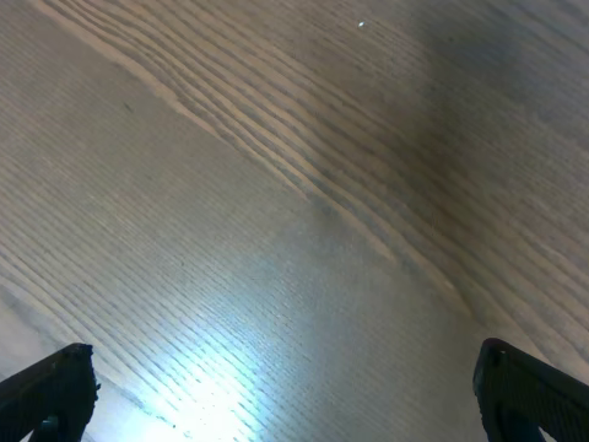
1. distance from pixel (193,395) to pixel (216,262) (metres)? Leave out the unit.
0.096
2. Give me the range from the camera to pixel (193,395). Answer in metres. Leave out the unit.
0.277
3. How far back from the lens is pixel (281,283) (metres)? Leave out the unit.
0.281
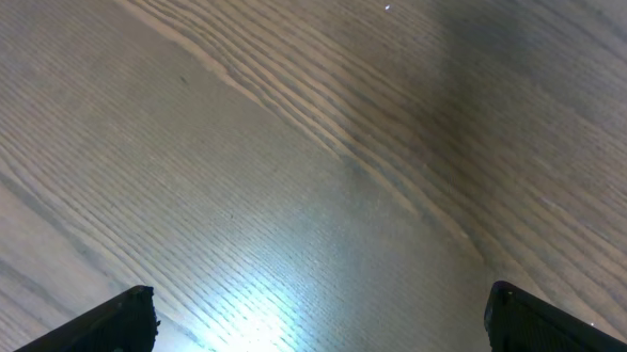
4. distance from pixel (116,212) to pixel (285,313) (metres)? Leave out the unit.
0.165
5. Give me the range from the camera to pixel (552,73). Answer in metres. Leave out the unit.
0.280
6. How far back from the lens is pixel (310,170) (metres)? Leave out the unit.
0.285
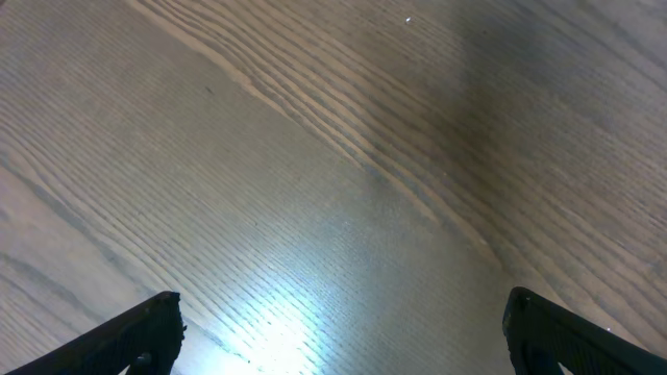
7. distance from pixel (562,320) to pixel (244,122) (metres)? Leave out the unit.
0.267
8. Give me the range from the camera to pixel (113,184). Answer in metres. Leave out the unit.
0.295
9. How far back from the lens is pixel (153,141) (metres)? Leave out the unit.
0.295
